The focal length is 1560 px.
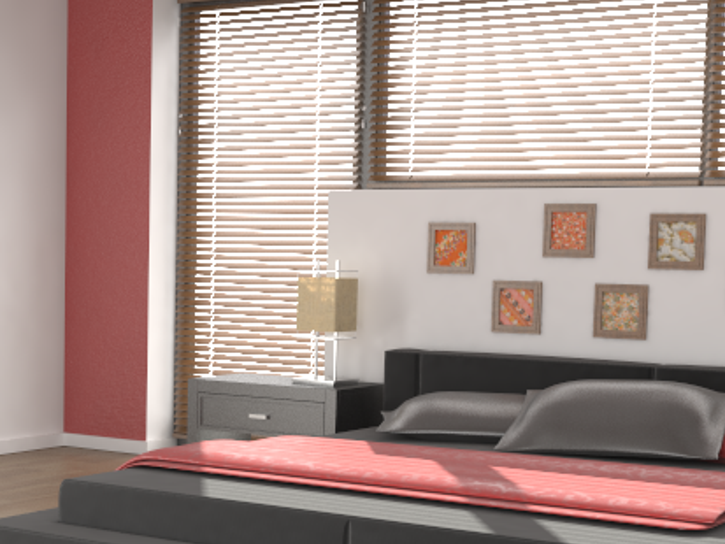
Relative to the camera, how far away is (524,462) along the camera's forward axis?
4.61 m

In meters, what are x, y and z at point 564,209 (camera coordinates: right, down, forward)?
(0.75, -0.23, 5.95)

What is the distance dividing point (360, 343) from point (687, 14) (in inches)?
69.4

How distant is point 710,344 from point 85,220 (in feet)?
9.87

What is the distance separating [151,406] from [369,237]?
144 cm

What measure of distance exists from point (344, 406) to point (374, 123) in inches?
53.4

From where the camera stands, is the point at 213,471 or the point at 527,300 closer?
the point at 213,471

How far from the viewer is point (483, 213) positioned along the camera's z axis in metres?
6.12

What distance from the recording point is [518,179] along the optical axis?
6.39m

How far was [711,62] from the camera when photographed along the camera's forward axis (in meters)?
6.02

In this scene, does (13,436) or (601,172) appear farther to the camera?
(13,436)

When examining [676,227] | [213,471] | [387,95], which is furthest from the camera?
[387,95]

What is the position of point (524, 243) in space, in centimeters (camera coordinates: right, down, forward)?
(61, -11, 604)

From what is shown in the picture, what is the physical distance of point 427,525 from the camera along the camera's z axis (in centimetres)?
366

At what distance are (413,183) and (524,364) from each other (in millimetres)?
1093

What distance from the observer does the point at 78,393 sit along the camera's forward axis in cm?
726

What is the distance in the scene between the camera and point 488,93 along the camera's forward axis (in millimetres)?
6488

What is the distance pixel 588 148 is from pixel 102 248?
2.32 meters

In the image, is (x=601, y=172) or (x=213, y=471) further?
(x=601, y=172)

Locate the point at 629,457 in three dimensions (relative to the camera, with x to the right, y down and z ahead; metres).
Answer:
(0.84, 0.59, 4.98)

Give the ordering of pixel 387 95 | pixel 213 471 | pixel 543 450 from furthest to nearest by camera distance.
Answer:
pixel 387 95 → pixel 543 450 → pixel 213 471

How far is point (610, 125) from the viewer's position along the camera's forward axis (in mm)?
6235

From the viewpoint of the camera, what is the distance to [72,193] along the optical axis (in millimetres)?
7271
